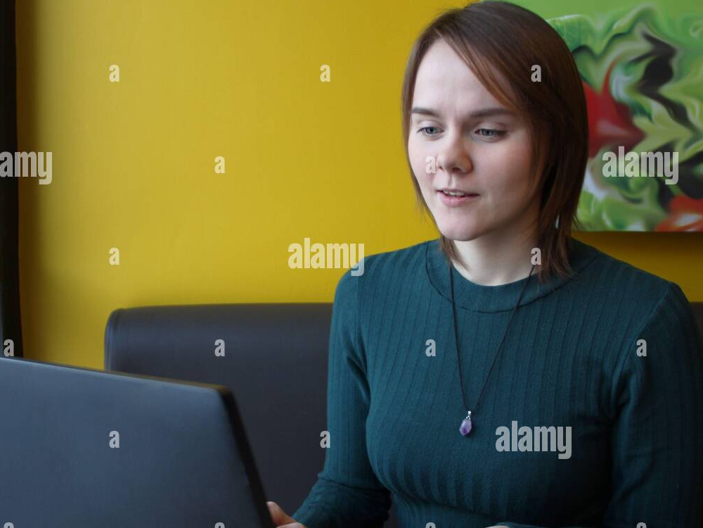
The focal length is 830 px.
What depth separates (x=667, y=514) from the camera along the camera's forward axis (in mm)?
1024

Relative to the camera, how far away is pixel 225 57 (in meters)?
1.69

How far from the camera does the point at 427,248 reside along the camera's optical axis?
1292mm

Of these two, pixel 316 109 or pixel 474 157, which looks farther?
pixel 316 109

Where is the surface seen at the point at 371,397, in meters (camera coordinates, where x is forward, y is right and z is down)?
(1.22, 0.03, 0.20)

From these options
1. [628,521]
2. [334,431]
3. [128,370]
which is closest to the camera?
[628,521]

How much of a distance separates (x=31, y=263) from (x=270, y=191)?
51 cm

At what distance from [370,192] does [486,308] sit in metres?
0.61

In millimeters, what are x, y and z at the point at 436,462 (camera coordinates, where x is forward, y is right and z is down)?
(1099, 113, 265)

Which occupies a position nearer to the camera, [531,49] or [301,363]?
[531,49]

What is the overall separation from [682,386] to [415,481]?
0.36m

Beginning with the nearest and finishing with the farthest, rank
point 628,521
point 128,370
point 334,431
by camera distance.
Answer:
point 628,521, point 334,431, point 128,370

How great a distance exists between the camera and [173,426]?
516 mm

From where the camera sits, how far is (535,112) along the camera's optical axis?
109cm

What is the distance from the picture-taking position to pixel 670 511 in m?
1.02

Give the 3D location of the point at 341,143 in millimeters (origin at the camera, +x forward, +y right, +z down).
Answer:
(1706, -21, -246)

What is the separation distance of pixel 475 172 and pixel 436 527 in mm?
481

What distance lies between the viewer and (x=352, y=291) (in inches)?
50.7

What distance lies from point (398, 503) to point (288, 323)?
48 centimetres

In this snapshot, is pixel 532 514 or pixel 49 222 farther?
pixel 49 222

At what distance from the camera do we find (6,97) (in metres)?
1.60

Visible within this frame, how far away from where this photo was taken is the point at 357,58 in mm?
1701

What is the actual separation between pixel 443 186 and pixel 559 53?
9.3 inches
